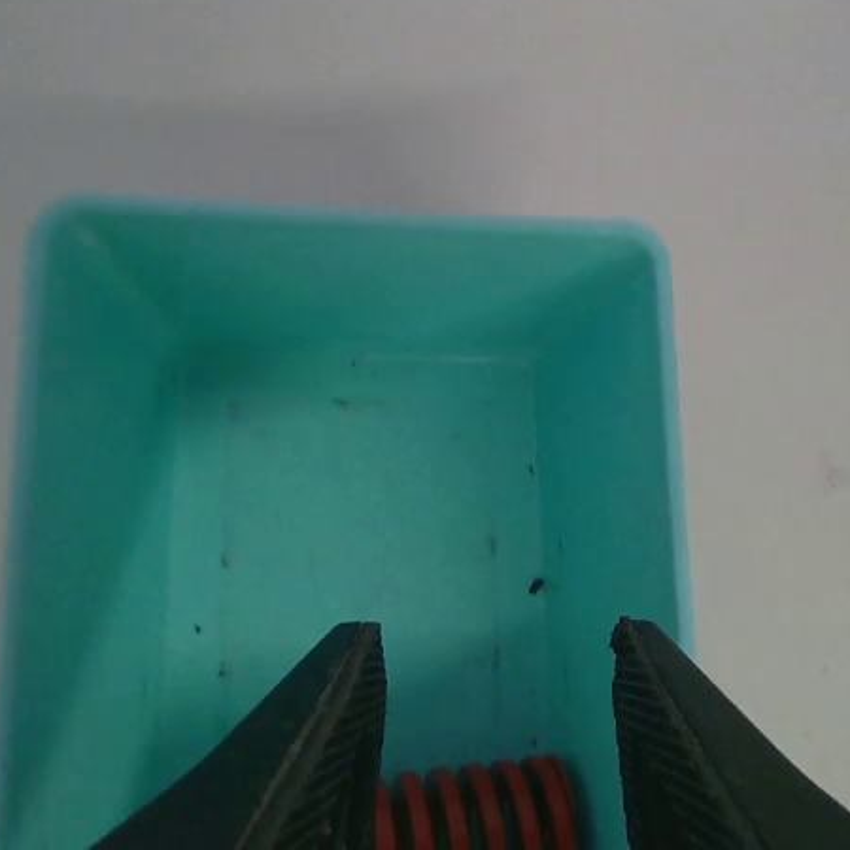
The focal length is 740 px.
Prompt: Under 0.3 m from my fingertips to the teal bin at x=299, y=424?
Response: Yes

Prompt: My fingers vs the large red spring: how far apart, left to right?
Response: Around 0.002 m right.

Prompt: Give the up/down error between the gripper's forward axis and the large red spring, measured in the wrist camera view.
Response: 0.072 m down in the tool frame.

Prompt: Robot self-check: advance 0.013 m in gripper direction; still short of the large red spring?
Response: Yes

